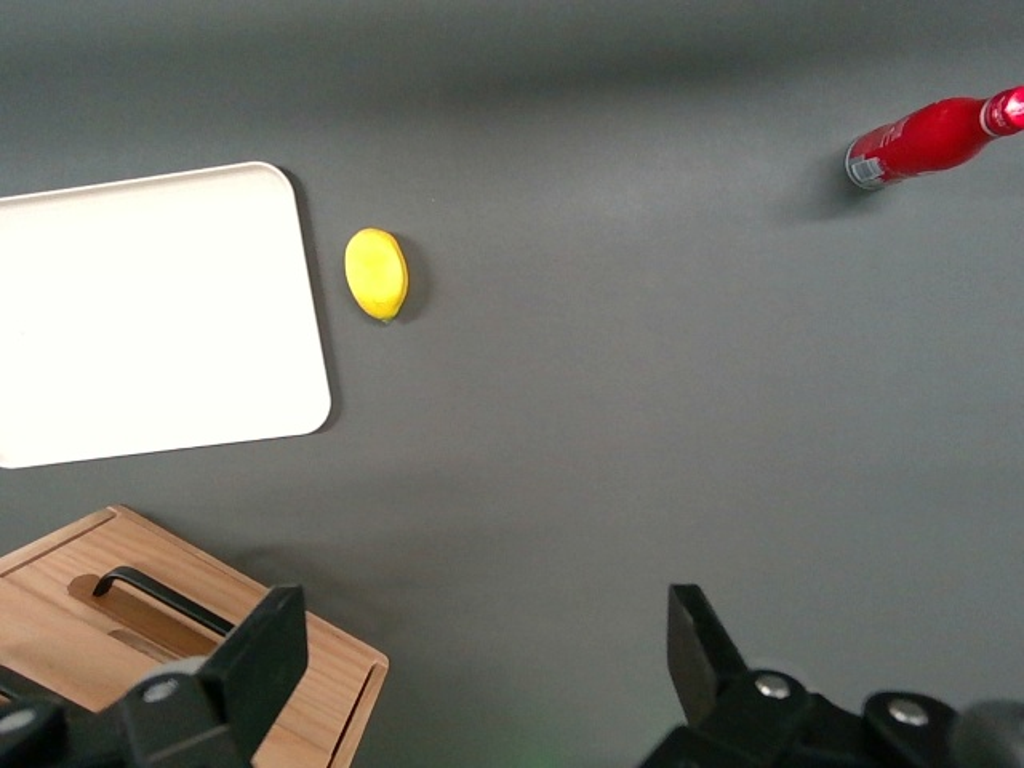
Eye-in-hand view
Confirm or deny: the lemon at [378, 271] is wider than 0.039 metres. yes
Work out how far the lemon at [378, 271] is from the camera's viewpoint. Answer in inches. Estimated at 22.6 inches.
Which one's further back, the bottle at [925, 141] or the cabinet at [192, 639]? The cabinet, by depth.
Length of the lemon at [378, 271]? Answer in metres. 0.085 metres end to end.
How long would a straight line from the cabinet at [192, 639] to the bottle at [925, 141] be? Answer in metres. Roughly 0.735 metres in a straight line.
